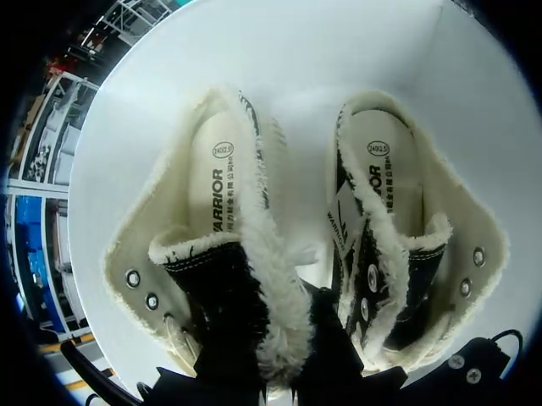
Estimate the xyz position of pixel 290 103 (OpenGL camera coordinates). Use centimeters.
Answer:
(1.4, 10.9, -16.2)

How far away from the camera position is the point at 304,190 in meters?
0.154

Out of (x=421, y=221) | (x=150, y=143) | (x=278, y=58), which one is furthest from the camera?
(x=150, y=143)

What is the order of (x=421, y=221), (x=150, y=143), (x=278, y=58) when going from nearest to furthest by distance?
(x=421, y=221)
(x=278, y=58)
(x=150, y=143)

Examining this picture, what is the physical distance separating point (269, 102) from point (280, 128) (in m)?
0.037

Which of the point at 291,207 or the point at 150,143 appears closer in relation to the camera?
the point at 291,207

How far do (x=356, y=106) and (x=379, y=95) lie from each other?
0.021m

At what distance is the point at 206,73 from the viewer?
0.665 feet

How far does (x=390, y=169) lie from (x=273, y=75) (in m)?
0.167

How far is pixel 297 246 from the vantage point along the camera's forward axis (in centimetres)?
15.2

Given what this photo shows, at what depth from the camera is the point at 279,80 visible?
0.168 m

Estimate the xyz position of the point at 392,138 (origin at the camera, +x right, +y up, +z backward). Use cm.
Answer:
(8.7, 5.3, -10.6)

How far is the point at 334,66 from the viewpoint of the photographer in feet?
0.497

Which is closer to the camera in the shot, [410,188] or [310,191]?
[410,188]

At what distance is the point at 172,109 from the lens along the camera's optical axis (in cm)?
21.0

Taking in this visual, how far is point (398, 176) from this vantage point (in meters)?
0.106

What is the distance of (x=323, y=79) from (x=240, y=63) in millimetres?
126

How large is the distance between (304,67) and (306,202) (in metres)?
0.163

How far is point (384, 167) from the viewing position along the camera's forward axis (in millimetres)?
110

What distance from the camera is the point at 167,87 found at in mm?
225

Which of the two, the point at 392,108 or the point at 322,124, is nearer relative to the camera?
the point at 392,108

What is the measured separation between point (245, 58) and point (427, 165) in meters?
0.256

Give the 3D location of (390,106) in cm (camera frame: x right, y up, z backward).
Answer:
(8.6, 7.6, -9.8)
